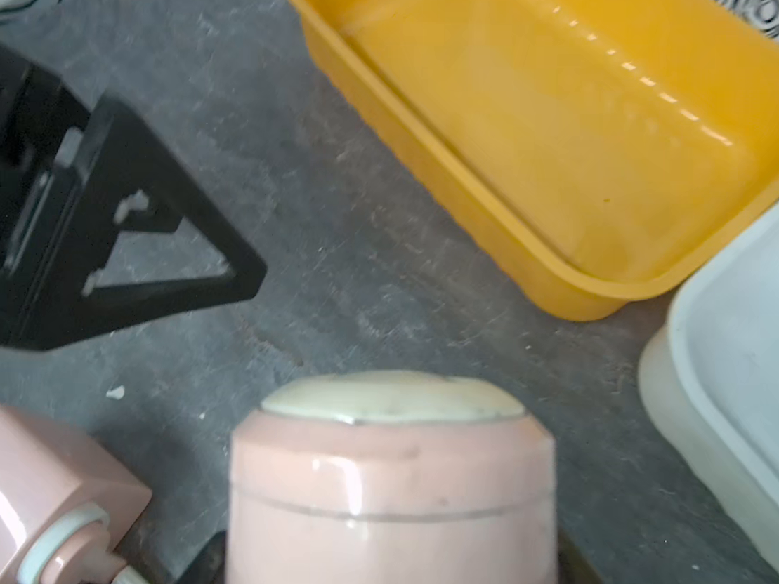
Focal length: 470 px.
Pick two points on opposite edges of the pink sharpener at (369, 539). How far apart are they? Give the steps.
Real span ≈ 5.1 cm
Edges: (227, 539), (556, 539)
Apparent span = 556 - 227 = 329 px
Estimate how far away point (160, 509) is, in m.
0.261
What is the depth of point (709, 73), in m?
0.356
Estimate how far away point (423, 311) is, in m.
0.314
